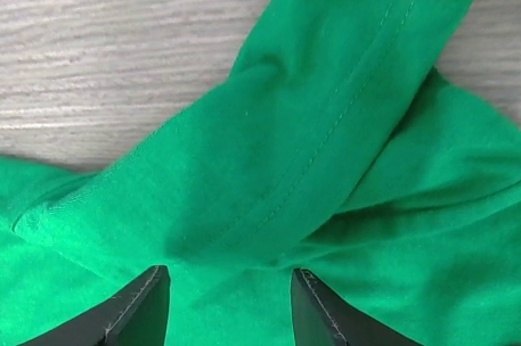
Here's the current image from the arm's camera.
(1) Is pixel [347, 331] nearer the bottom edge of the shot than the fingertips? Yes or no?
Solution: yes
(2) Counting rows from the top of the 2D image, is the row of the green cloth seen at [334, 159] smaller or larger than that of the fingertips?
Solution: smaller
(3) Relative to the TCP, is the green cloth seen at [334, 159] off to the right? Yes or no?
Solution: yes
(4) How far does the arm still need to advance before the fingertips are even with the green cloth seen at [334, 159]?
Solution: 2.2 centimetres
